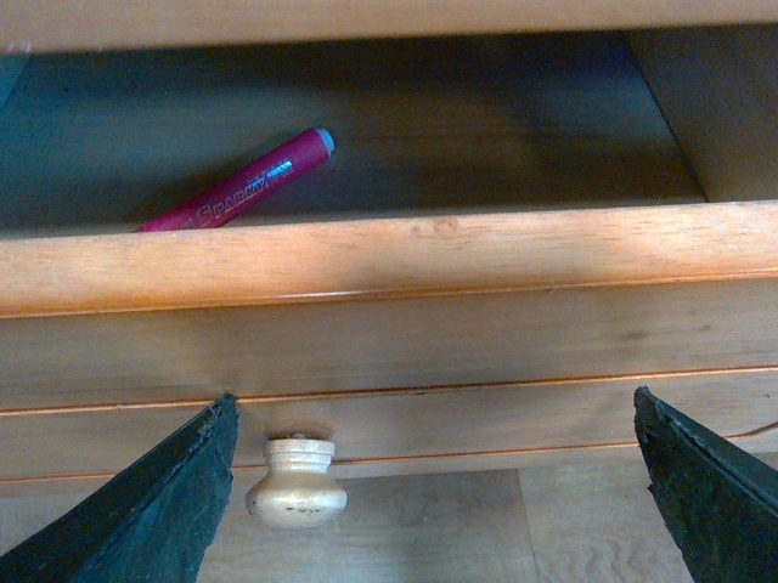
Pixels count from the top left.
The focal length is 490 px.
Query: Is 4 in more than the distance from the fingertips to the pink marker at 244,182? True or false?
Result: false
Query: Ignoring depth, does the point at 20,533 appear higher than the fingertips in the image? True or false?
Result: false
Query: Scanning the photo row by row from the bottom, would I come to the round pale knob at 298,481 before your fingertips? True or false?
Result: true
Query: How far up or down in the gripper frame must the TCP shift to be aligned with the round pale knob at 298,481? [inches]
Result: down: 0.7 in
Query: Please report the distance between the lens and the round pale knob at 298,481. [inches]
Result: 4.1 in
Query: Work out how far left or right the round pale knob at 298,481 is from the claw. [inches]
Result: left: 1.1 in
